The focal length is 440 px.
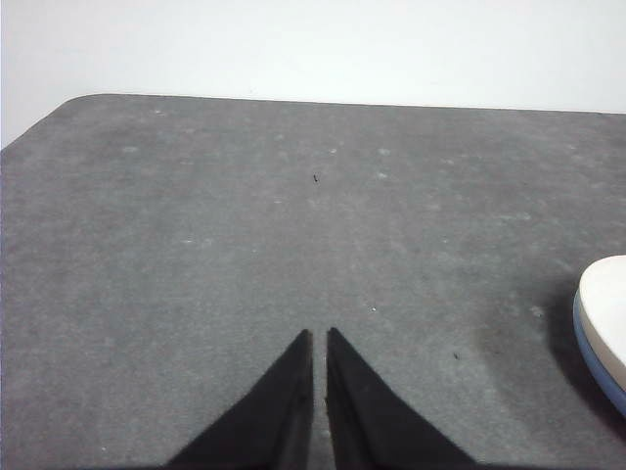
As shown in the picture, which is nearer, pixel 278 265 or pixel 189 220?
pixel 278 265

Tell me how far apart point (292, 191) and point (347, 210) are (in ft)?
0.208

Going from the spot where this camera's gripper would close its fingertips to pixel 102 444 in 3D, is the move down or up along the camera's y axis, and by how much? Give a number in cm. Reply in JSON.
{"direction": "down", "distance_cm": 7.3}

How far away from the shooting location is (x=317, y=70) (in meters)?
0.689

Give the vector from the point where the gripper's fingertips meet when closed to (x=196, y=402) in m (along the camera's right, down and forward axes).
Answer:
(-0.068, 0.061, 0.118)

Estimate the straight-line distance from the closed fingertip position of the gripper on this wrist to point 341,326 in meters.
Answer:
0.176

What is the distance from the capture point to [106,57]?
0.651m

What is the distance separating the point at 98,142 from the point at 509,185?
0.478 m

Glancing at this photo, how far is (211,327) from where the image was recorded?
289mm

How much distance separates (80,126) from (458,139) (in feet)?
1.636

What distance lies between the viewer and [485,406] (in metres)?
0.251

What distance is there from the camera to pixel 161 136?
55.6 centimetres

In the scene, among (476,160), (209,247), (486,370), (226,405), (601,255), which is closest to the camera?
(226,405)

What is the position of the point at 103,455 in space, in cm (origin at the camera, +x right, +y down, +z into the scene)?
(-10.4, 10.6, 21.4)

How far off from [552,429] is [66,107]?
0.680 metres

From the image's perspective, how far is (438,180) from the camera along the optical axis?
19.70 inches

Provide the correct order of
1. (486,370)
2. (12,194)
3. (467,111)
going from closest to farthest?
(486,370) → (12,194) → (467,111)

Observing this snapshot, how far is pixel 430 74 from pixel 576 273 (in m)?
0.453

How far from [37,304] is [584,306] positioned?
0.345 m

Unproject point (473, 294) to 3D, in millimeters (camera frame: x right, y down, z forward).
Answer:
(115, 44, 333)

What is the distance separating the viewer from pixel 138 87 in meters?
0.678

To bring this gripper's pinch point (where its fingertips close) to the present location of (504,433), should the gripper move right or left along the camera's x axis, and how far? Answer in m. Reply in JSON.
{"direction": "right", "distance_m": 0.097}

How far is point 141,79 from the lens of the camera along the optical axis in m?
0.672

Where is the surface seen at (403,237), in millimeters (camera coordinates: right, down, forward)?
(74, 2, 395)

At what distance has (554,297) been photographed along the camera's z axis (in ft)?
1.107

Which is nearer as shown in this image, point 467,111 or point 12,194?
point 12,194

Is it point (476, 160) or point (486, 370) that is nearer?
point (486, 370)
